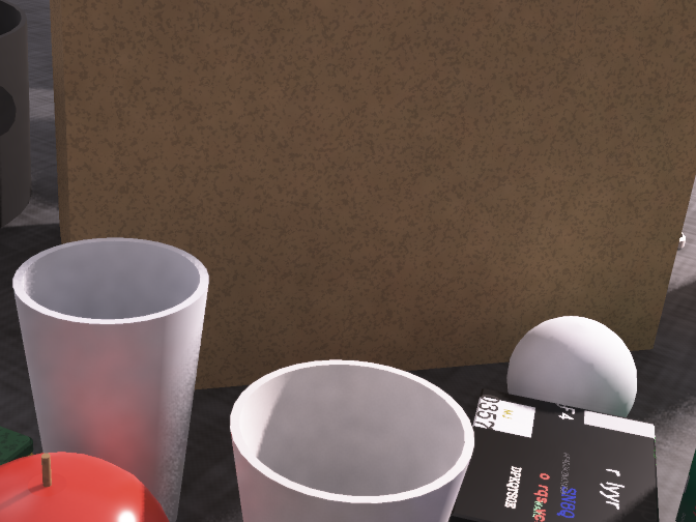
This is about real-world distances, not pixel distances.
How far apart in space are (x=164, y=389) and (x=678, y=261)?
0.42m

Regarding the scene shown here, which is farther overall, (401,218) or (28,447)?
(401,218)

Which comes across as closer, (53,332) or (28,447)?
(53,332)

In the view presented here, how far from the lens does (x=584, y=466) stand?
383 millimetres

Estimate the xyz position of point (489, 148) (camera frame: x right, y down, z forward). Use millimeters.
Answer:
(64, -51, 456)

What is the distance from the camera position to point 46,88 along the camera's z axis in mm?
873

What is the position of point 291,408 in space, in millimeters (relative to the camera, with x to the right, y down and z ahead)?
(-20, 51, 346)

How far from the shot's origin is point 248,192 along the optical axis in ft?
1.42

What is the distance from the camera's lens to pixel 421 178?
1.486 feet

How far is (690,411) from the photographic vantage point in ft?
1.59

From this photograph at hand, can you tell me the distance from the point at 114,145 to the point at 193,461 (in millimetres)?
135

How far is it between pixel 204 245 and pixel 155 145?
5.1 cm

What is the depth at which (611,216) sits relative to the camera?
0.49 metres

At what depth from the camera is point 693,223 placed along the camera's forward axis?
711 millimetres

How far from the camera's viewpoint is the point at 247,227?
0.44m

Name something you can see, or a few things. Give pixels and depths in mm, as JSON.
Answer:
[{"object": "ball", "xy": [574, 367], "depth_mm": 422}, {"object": "cup", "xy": [115, 364], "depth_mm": 321}]

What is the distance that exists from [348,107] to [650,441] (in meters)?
0.18
